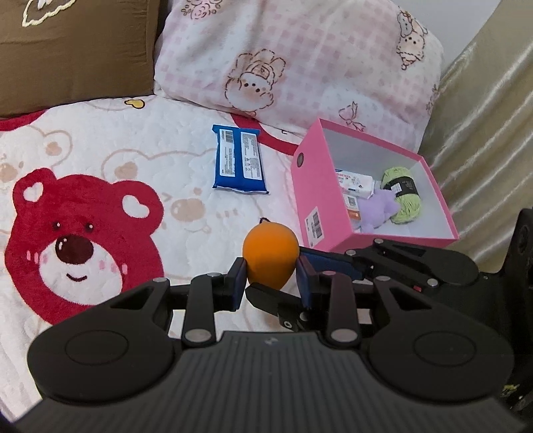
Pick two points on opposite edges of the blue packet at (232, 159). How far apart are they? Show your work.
Real size ~ 7.3 cm
Edges: (215, 159), (261, 159)
Size in pixels = 261 - 215 = 46 px
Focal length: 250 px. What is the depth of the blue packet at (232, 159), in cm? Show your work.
Distance = focal length * real size / size in pixels = 250 * 7.3 / 46 = 39.7 cm
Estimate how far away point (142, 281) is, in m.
0.25
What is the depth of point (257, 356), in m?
0.05
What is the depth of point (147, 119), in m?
0.36
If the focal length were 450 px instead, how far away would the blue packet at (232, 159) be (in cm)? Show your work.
Distance = focal length * real size / size in pixels = 450 * 7.3 / 46 = 71.4 cm
